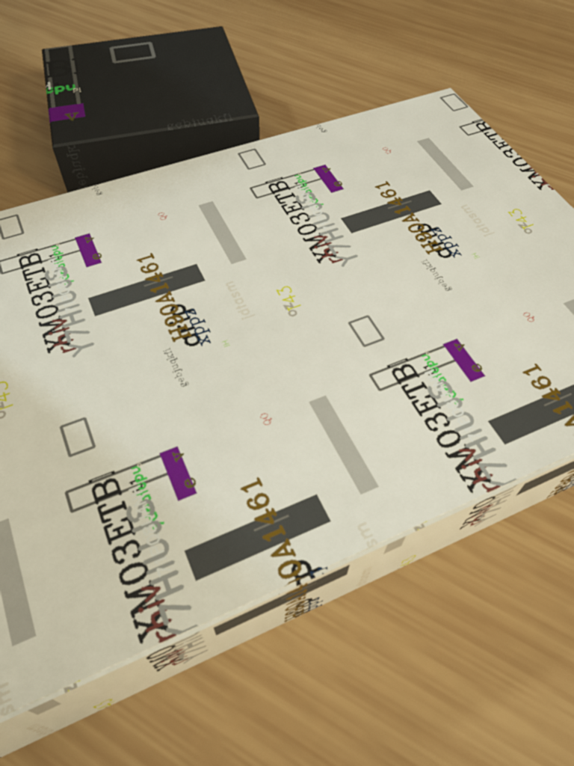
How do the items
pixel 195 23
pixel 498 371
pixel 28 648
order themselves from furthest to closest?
pixel 195 23, pixel 498 371, pixel 28 648

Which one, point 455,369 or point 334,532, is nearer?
point 334,532

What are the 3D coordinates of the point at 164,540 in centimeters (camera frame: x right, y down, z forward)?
(-3.1, 3.9, 16.3)

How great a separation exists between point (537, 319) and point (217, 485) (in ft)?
0.37

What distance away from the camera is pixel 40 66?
13.17 inches

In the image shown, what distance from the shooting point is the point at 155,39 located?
29.9 cm

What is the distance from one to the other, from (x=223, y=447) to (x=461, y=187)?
0.14 metres

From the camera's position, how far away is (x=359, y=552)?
6.39 inches

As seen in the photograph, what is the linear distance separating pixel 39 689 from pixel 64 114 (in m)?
0.22

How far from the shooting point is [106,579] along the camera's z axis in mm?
157

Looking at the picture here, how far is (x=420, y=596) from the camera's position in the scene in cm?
18.7

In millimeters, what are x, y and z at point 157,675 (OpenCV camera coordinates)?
(-33, 75, 167)

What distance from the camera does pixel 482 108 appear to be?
32.0cm

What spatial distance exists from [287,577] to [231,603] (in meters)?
0.01

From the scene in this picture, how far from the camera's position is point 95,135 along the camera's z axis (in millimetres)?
259

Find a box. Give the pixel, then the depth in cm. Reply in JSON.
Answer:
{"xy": [144, 104], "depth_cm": 27.1}

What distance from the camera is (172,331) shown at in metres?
0.20

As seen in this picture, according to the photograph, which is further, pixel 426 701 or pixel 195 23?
pixel 195 23
